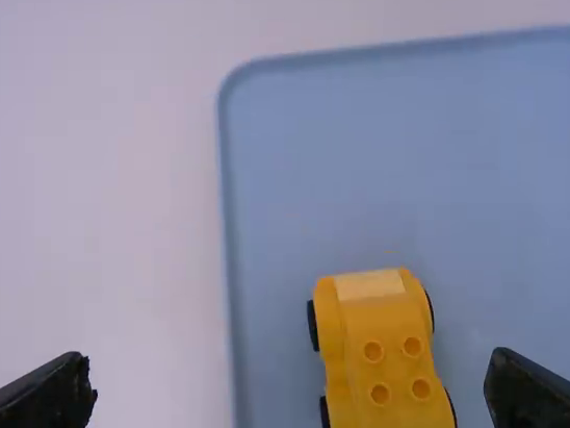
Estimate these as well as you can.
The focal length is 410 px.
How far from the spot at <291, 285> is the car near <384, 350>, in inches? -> Around 3.2 inches, point to point.
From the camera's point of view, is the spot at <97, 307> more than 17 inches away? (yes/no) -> No.
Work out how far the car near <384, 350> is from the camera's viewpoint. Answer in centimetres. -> Maybe 16.7 centimetres.
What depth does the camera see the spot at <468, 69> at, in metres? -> Estimated at 0.282 metres.
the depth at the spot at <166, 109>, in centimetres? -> Somewhere near 28.5 centimetres.
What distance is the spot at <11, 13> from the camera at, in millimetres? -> About 324 millimetres from the camera.
